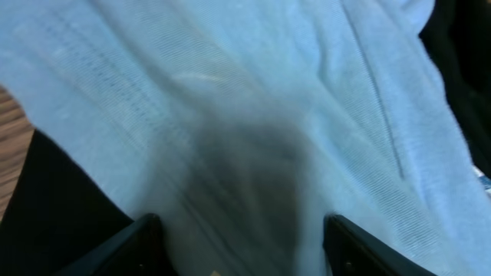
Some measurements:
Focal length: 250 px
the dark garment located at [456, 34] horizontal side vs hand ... right
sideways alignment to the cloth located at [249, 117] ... 3 mm to the right
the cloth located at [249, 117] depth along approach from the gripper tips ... 25 mm
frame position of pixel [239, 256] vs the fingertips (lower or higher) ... lower
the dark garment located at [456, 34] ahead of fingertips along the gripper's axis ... 86 mm
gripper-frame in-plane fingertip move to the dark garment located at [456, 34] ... 125 mm to the right, 66 mm up
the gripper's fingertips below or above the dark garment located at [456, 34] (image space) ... below
